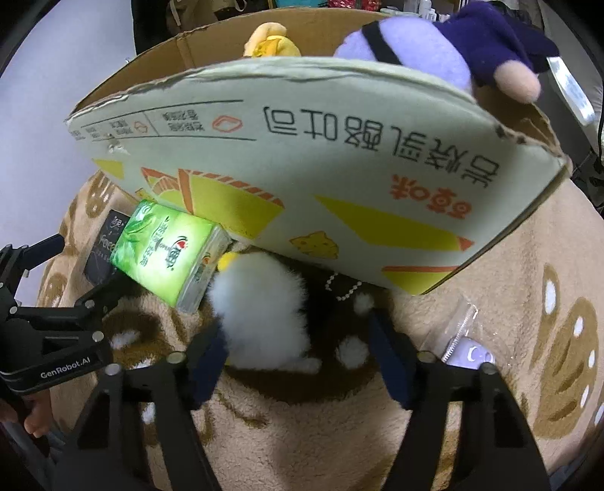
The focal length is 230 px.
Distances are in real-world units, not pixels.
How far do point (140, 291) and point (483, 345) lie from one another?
0.243m

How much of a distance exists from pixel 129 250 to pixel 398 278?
0.512 feet

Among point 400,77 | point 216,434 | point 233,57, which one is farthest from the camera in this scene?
point 233,57

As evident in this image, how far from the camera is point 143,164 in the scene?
3.36 inches

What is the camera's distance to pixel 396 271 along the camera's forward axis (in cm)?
10.1

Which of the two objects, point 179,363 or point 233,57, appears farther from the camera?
point 233,57

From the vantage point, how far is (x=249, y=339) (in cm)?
12.9

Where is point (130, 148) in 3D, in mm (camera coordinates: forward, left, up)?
(74, 74, 45)

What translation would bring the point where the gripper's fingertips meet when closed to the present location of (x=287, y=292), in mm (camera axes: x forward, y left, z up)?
(7, 9, 12)

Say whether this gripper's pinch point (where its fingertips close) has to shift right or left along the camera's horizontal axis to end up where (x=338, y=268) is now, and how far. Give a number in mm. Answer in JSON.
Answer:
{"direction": "right", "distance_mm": 19}

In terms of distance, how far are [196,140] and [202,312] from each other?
0.108 metres

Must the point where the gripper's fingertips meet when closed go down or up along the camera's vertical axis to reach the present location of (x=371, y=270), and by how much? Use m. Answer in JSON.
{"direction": "up", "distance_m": 0.027}

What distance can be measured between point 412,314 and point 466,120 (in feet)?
0.380

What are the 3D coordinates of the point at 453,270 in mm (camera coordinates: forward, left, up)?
(82, -64, -8)

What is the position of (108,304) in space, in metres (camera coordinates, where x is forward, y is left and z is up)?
(0.111, 0.126, -0.035)

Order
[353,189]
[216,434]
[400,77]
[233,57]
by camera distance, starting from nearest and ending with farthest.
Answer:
[400,77] < [353,189] < [216,434] < [233,57]

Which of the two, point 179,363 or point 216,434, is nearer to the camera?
point 179,363

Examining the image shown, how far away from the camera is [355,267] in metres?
0.112

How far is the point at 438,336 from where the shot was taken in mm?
115

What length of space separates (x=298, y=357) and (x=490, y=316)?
13.1 centimetres

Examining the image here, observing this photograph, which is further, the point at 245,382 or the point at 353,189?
the point at 245,382

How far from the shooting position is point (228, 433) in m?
0.108

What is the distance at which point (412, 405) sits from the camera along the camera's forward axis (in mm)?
59

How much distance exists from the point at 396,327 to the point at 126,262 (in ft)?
0.548

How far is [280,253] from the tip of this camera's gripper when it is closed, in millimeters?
37

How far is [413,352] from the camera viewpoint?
7.7 cm

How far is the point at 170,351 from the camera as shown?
128 mm
